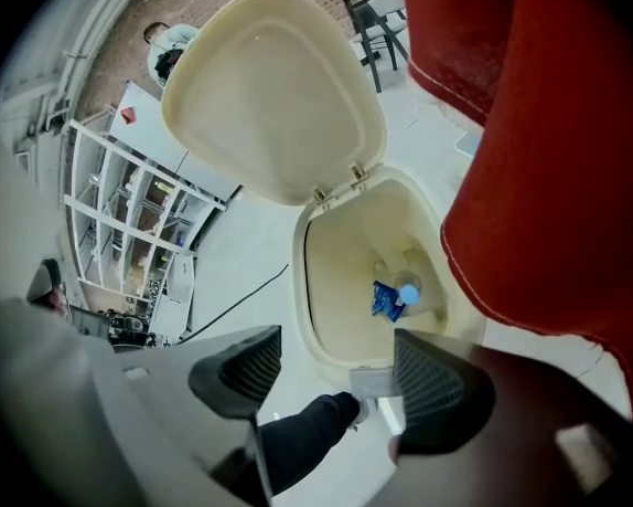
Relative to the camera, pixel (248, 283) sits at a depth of 108 centimetres.
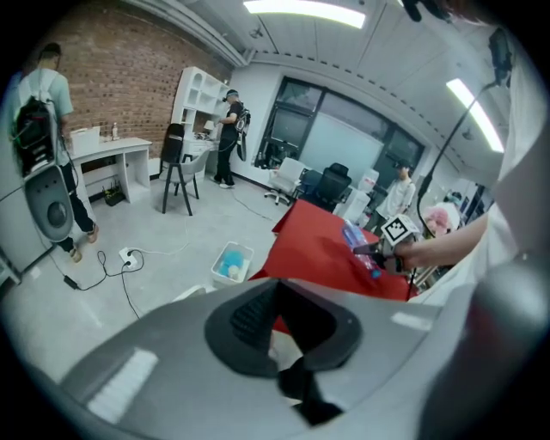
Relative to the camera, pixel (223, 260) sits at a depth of 105 centimetres.
